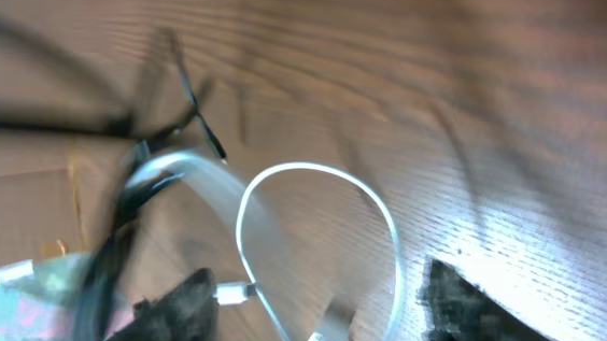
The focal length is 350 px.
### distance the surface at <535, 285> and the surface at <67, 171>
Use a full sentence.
The distance separating the surface at <535, 285> and the surface at <67, 171> is roughly 89.7 cm.

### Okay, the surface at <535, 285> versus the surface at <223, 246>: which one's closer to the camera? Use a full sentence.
Depth-wise, of the surface at <535, 285> and the surface at <223, 246>, the nearer is the surface at <535, 285>.

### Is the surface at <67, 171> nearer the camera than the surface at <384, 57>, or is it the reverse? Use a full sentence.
Of the surface at <384, 57> and the surface at <67, 171>, the one nearer the lens is the surface at <384, 57>.

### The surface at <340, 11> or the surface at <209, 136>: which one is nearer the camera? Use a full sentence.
Comparing how far the surface at <340, 11> and the surface at <209, 136> are from the camera, the nearer is the surface at <340, 11>.

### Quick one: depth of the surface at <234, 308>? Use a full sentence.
From where the picture was taken, the surface at <234, 308> is about 39.0 cm away.

